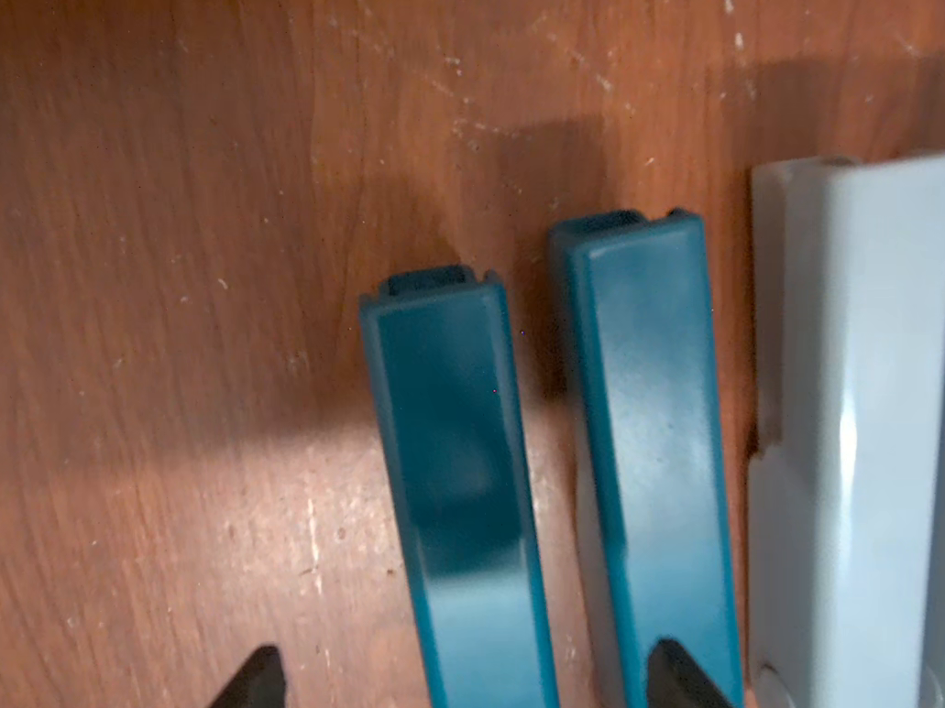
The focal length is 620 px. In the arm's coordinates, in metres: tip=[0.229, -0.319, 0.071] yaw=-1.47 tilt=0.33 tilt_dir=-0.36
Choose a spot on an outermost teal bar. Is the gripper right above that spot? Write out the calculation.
Outermost teal bar: at (453, 508)
Where the gripper would land: (457, 555)
Error right in the image ≈ -0.001 m
Error up in the image ≈ 0.009 m
Image right, in the arm's axes = (cos(yaw), sin(yaw)) = (cos(-1.47), sin(-1.47)) = (0.101, -0.995)
Image up, in the arm's axes = (-sin(yaw), cos(yaw)) = (0.995, 0.101)
Move = error right * image right + error up * image up = -0.001 * (0.101, -0.995) + 0.009 * (0.995, 0.101) = (0.009, 0.002) m
Goal = tip + move = (0.229, -0.319) + (0.009, 0.002) = (0.238, -0.317) m
Length of the move = sqrt(0.009^2 + 0.002^2) = 0.009 m
Lined up (within 0.02 m)? 0.009 < 0.02, so yes
